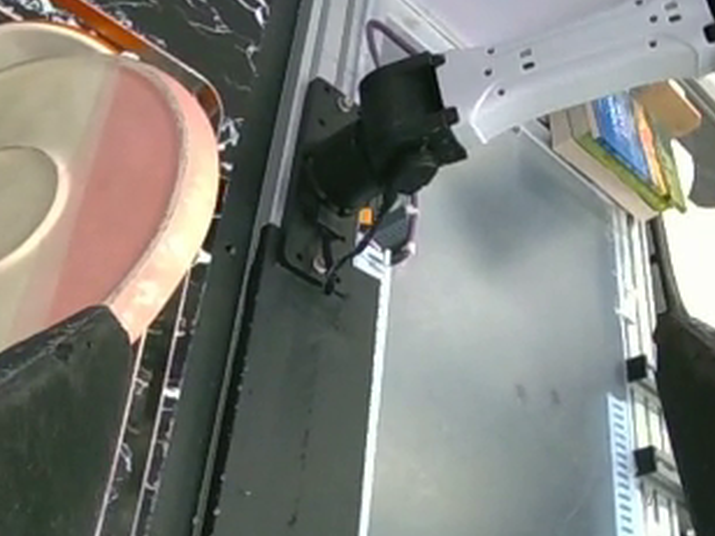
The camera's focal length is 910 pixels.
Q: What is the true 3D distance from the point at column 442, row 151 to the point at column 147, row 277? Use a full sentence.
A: The distance of the point at column 442, row 151 from the point at column 147, row 277 is about 35.1 centimetres.
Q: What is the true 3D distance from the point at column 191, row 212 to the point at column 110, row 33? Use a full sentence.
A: The distance of the point at column 191, row 212 from the point at column 110, row 33 is about 33.7 centimetres.
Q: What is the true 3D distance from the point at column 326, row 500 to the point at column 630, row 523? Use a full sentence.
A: The distance of the point at column 326, row 500 from the point at column 630, row 523 is about 40.8 centimetres.
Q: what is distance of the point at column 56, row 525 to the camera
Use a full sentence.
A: The distance from the camera to the point at column 56, row 525 is 12.1 centimetres.
